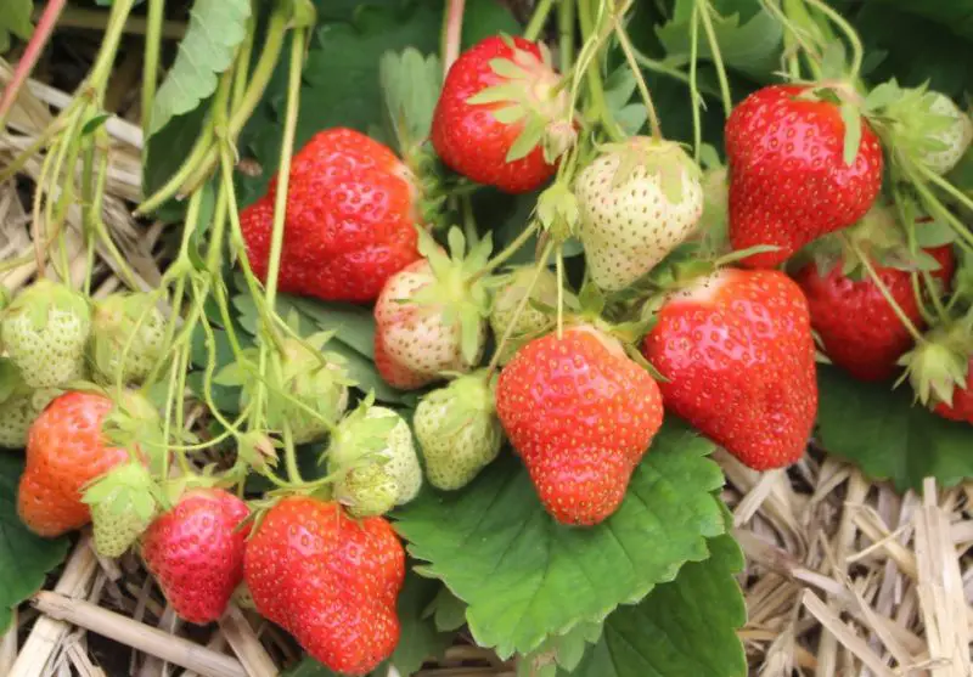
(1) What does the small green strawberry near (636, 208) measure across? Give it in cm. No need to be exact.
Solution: Roughly 3 cm
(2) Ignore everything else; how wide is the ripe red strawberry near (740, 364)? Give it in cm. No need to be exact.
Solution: Roughly 4 cm
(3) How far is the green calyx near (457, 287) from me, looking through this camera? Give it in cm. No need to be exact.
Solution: Roughly 47 cm
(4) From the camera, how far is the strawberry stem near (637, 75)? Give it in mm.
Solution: Roughly 436 mm
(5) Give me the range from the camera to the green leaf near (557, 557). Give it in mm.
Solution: Roughly 460 mm
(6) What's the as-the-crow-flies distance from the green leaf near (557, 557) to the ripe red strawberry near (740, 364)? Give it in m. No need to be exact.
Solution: Roughly 0.06 m
